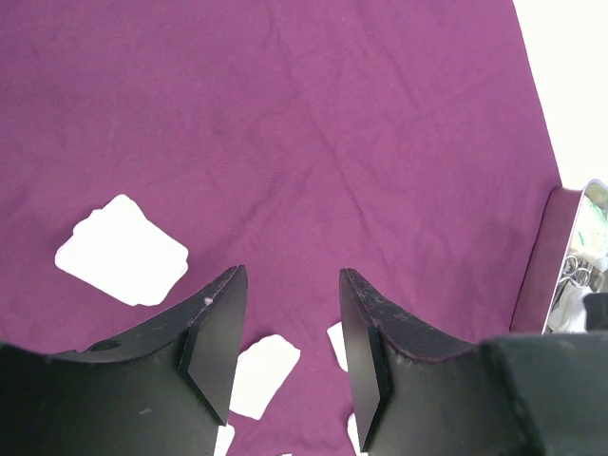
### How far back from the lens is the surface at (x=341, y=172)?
Roughly 35.4 centimeters.

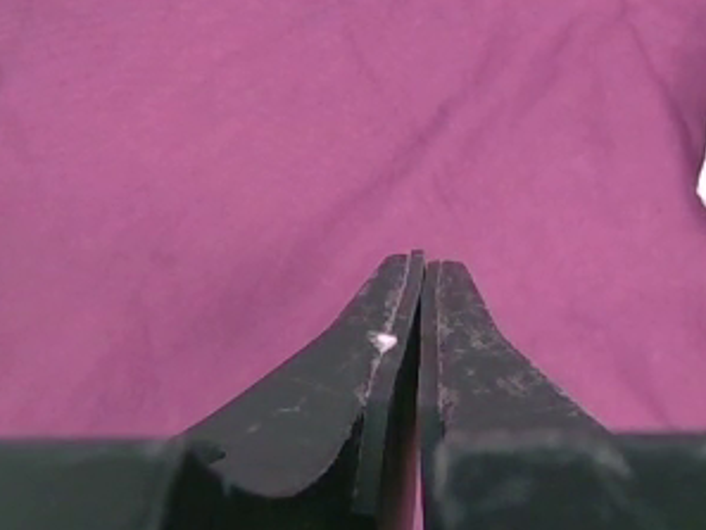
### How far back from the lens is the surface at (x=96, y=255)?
Roughly 34.7 centimeters.

